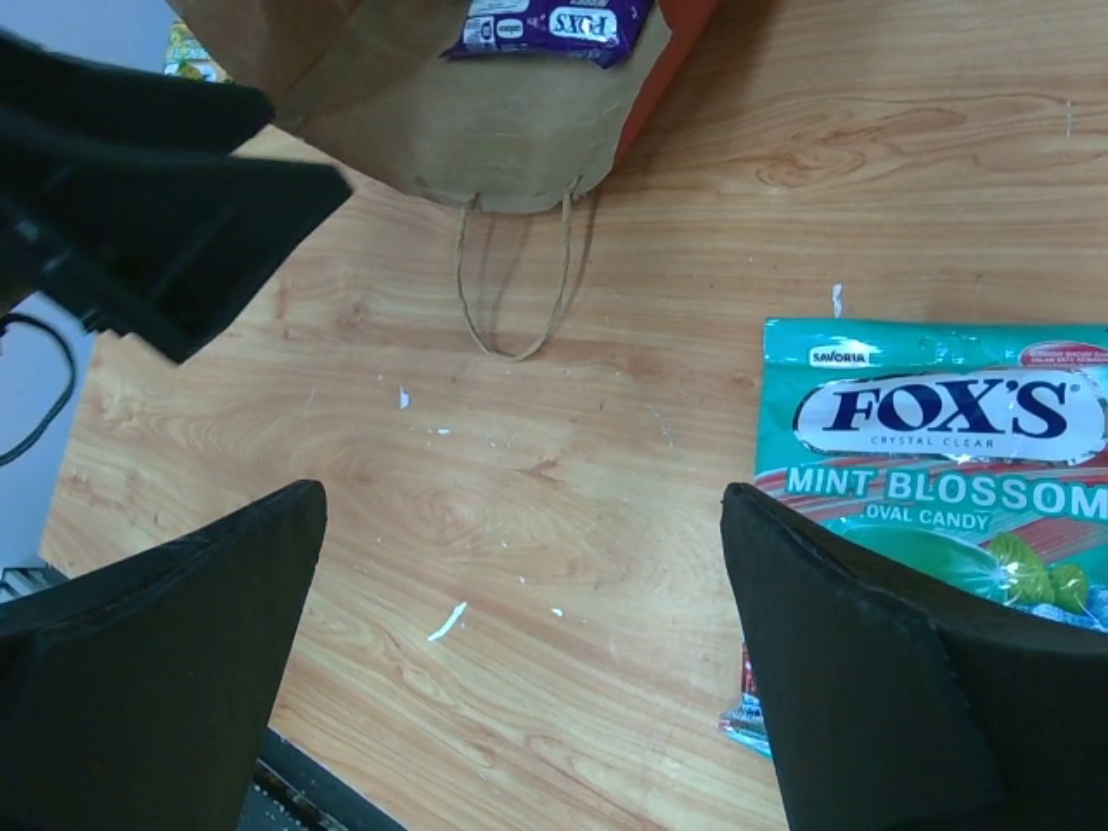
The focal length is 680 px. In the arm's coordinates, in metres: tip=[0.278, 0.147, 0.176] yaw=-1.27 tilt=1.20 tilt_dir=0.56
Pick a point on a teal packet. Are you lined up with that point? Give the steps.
Teal packet: pixel (944, 445)
Spot straight below the gripper: (749, 541)
Error right in the picture ≈ 0.078 m
Error up in the picture ≈ 0.027 m
Picture right, in the arm's axes = (cos(yaw), sin(yaw)) = (cos(-1.27), sin(-1.27)) = (0.296, -0.955)
Picture up, in the arm's axes = (-sin(yaw), cos(yaw)) = (0.955, 0.296)
Move = error right · picture right + error up · picture up = 0.078 · (0.296, -0.955) + 0.027 · (0.955, 0.296) = (0.049, -0.066) m
Target = tip + move = (0.278, 0.147) + (0.049, -0.066) = (0.327, 0.081) m
Distance to move = √(0.049² + (-0.066)²) = 0.082 m
Lined up (within 0.02 m)? 0.082 ≥ 0.02, so no
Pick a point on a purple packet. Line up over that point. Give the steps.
Purple packet: pixel (594, 30)
Spot straight below the gripper: (749, 541)
Error right in the picture ≈ -0.053 m
Error up in the picture ≈ 0.267 m
Picture right, in the arm's axes = (cos(yaw), sin(yaw)) = (cos(-1.27), sin(-1.27)) = (0.296, -0.955)
Picture up, in the arm's axes = (-sin(yaw), cos(yaw)) = (0.955, 0.296)
Move = error right · picture right + error up · picture up = -0.053 · (0.296, -0.955) + 0.267 · (0.955, 0.296) = (0.239, 0.130) m
Target = tip + move = (0.278, 0.147) + (0.239, 0.130) = (0.517, 0.277) m
Distance to move = √(0.239² + 0.130²) = 0.272 m
Already lined up (within 0.02 m)? 0.272 ≥ 0.02, so no
